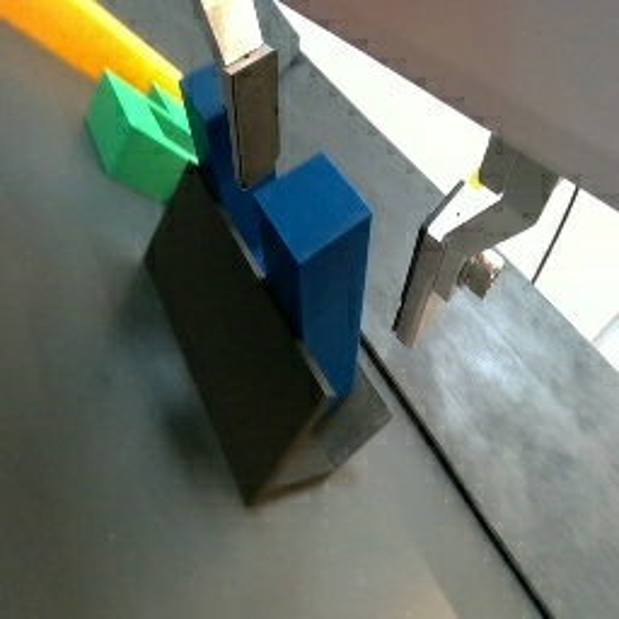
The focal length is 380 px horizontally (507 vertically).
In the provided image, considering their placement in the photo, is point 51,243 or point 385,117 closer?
point 51,243

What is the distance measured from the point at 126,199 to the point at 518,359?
0.36 metres

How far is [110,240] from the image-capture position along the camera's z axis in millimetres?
194

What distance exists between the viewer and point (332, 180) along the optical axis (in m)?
0.13

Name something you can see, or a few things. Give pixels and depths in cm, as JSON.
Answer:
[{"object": "blue prong", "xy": [315, 255], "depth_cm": 12.0}]

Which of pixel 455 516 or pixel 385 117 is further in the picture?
pixel 385 117

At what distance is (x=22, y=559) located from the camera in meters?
0.09

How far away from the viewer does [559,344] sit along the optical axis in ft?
1.24

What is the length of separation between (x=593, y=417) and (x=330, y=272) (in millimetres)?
344

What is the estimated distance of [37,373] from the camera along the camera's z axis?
120 millimetres

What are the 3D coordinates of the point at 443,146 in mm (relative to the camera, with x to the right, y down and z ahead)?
(238, -210, 634)

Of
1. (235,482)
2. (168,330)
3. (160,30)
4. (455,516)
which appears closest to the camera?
(235,482)

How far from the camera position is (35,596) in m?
0.09

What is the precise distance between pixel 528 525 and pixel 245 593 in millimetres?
273

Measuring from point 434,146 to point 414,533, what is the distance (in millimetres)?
544

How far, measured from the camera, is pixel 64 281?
0.15 m

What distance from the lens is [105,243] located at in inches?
7.42

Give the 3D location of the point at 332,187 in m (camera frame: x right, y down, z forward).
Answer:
(0.011, -0.033, 0.132)
